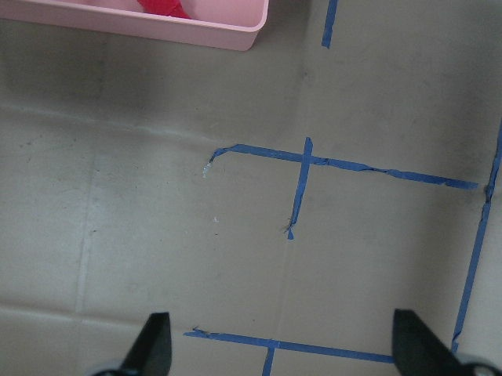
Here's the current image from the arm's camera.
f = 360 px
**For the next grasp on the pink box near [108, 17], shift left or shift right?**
Left

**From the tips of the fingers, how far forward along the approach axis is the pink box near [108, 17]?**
21.4 cm

